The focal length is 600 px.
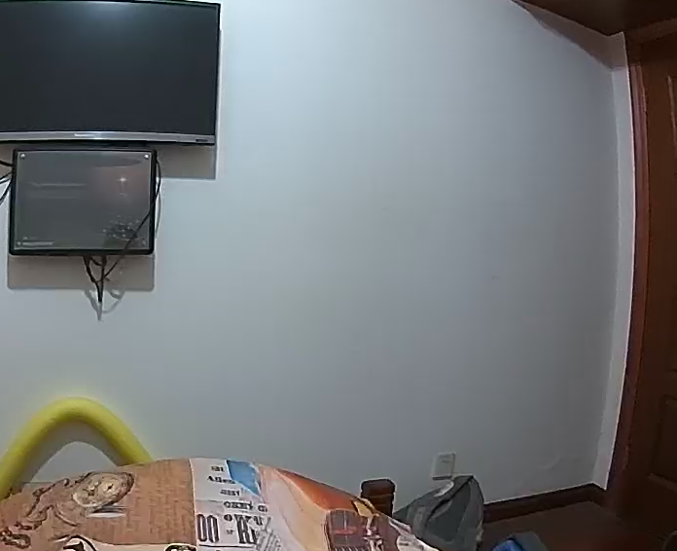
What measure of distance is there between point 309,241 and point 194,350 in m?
0.480

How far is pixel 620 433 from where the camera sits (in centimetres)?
230.7

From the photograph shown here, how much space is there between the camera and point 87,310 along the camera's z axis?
1.560 meters

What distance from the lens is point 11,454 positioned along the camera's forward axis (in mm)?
1427

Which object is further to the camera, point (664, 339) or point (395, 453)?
point (664, 339)

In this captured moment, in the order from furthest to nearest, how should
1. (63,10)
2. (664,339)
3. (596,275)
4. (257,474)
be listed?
(596,275), (664,339), (63,10), (257,474)

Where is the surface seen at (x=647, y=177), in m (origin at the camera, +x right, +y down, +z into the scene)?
(1.294, -0.444, 2.250)

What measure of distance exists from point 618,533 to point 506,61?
188.8 cm

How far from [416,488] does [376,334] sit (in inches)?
23.21

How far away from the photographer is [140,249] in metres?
1.549

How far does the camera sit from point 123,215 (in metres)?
1.521

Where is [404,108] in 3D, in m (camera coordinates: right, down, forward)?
(0.229, -0.560, 1.954)

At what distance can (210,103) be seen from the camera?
1.624 m

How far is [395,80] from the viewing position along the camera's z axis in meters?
1.942

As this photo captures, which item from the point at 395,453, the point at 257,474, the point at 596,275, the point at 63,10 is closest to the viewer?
the point at 257,474

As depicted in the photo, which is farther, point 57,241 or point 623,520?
point 623,520

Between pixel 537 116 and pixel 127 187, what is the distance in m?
1.546

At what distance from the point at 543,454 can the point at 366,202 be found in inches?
49.87

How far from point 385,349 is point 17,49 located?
145.0 cm

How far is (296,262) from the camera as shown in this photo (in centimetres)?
181.1

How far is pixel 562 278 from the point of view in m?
2.271

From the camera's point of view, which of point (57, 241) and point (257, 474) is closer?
point (257, 474)

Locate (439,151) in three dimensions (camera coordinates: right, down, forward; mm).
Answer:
(350, -428, 2015)
